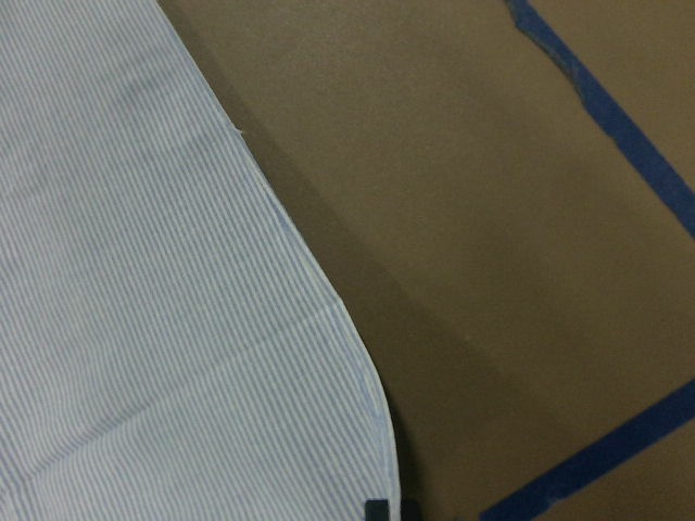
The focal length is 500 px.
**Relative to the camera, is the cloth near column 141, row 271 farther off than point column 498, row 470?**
yes

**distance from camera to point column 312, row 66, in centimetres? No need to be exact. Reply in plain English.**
Point column 312, row 66 appears at a camera distance of 21 cm.

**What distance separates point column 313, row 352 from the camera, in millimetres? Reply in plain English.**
In this image, the depth of point column 313, row 352 is roughly 185 mm.

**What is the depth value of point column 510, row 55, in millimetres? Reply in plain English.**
Relative to the camera, point column 510, row 55 sits at a depth of 191 mm.

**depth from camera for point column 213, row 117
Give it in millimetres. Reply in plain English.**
Point column 213, row 117 appears at a camera distance of 210 mm.

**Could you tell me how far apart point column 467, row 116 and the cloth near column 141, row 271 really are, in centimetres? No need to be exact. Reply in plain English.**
Point column 467, row 116 and the cloth near column 141, row 271 are 14 cm apart.

